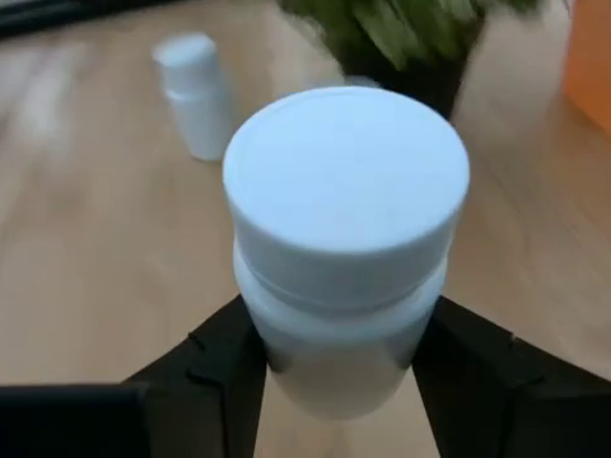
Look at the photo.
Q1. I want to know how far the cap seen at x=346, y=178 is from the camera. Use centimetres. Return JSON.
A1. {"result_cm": 5.8}

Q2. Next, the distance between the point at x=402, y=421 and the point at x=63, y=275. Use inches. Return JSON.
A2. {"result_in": 7.8}

